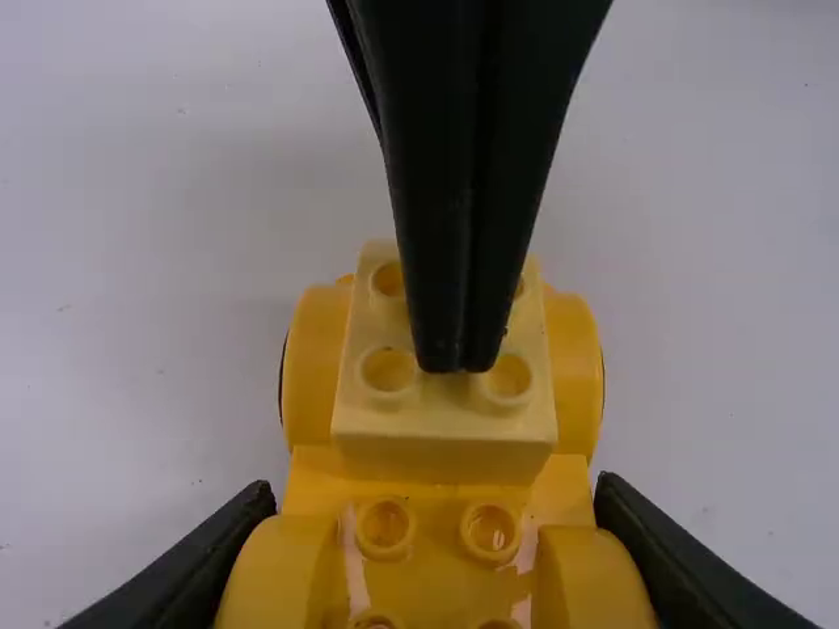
The Euclidean distance from the gripper fingertips to the pale yellow block at (445,451) is 2.3 cm.
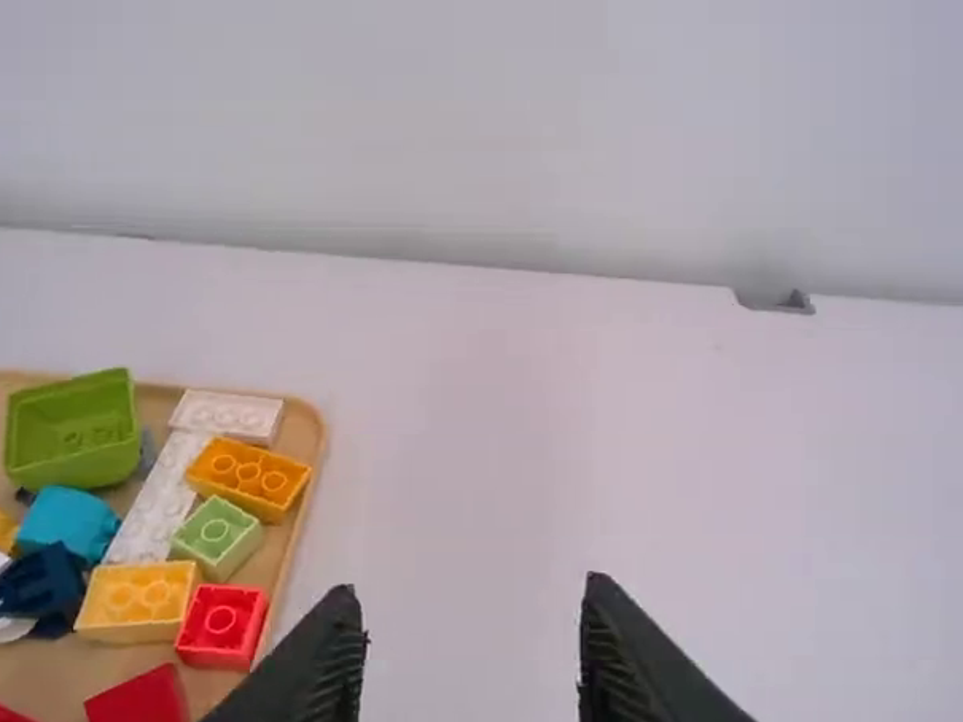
The Euclidean distance from the gripper fingertips to the light green block at (217,538) is 26.2 cm.
